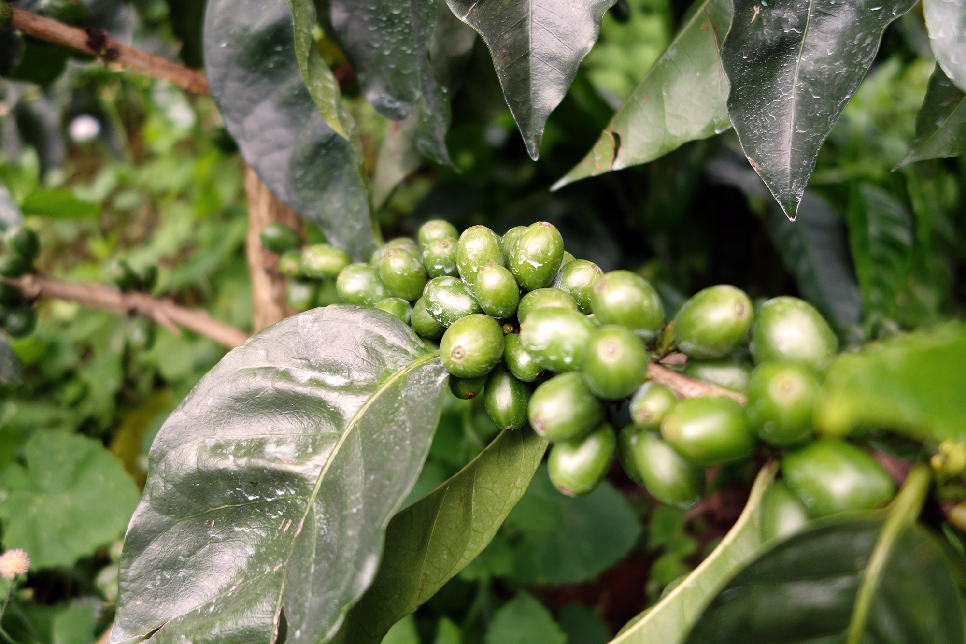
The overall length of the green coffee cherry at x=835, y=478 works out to 1.5 centimetres.
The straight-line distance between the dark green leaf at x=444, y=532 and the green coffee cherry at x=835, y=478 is 6.8 centimetres.
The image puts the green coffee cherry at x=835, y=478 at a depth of 8.2 centimetres.
